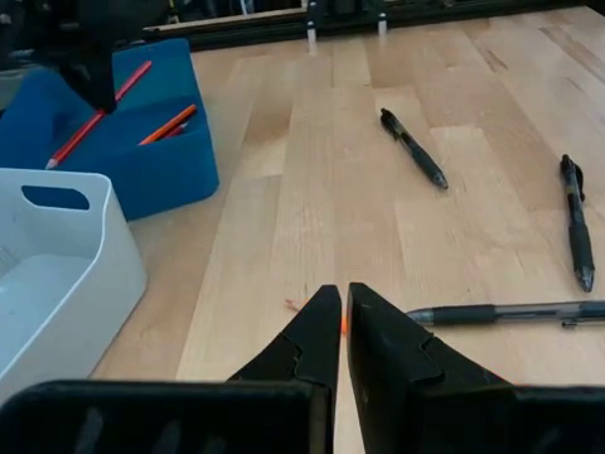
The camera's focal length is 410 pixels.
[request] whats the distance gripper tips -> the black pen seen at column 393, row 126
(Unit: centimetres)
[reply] 31.8
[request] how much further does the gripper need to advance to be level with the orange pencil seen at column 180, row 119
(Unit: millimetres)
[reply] 376
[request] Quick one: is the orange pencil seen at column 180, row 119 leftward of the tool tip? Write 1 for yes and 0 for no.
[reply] 1
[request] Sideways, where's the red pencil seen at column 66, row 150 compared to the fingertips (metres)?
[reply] 0.275 to the left
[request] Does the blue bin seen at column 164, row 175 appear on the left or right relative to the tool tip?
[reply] left
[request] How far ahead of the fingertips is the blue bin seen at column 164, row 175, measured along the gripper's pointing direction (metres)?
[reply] 0.230
